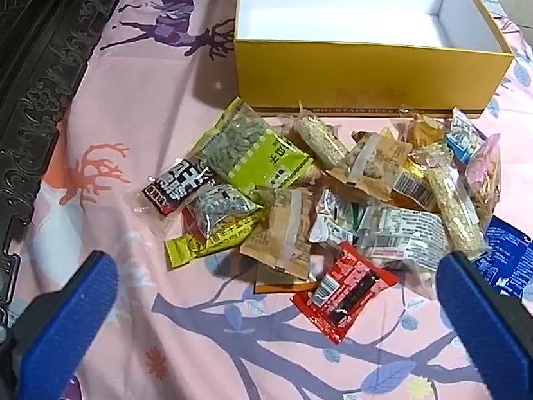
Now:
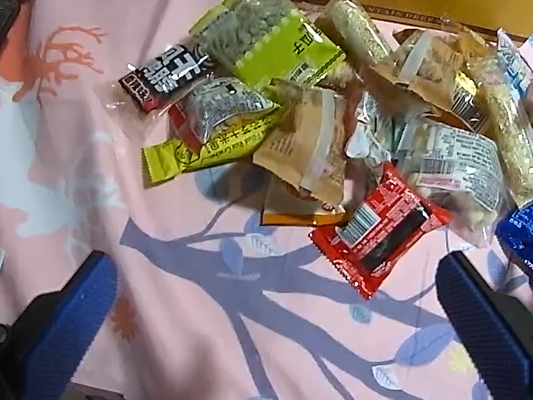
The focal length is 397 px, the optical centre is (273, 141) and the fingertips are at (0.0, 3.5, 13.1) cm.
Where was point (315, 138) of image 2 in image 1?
[285, 231]
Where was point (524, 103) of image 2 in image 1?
[462, 181]
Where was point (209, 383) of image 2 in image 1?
out of view
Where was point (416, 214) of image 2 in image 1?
[368, 279]
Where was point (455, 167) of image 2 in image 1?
[400, 240]
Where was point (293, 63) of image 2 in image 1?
[271, 170]
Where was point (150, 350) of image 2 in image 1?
[176, 385]
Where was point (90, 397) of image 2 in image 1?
out of view
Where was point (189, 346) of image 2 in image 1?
[204, 381]
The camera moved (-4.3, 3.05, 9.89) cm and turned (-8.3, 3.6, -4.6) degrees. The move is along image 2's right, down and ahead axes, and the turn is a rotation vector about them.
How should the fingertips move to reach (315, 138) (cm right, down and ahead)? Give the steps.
Match in image 1: (285, 231)
Lens distortion: small
Without the rotation = (285, 231) rotated by (8.3, -3.6, 4.6) degrees = (255, 172)
Shift in x = 255 - 315 = -60 px
Pixels from centre = 255 - 273 = -18 px
Depth = (focal length * move right - pixels from centre * move ahead) / shift = (397 * (-4.3) - (-18) * 9.89) / (-60) = (-1707.1 - (-178.02)) / (-60) = -1529.08 / (-60) = 25.5 cm
Right of the camera = (x - centre x) * depth / focal length = (315 - 273) * 25.5 / 397 = 2.7 cm
Down from the camera = (y - centre y) * depth / focal length = (138 - 141) * 25.5 / 397 = -0.2 cm
Offset = (right, down, depth) - fingertips = (2.7, -0.2, 25.5) - (0.0, 3.5, 13.1) = (2.7, -3.7, 12.4) cm
Would closing now pinch that exact spot? no
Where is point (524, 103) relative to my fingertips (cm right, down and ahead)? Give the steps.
Match in image 1: (462, 181)
Lens distortion: too large to triangulate
Estimated depth ~ 27.9 cm
Right of the camera ~ 20.8 cm
Down from the camera ~ -3.1 cm
Offset = (right, down, depth) - fingertips = (20.8, -3.1, 27.9) - (0.0, 3.5, 13.1) = (20.8, -6.6, 14.8) cm
Would closing now pinch that exact spot? no
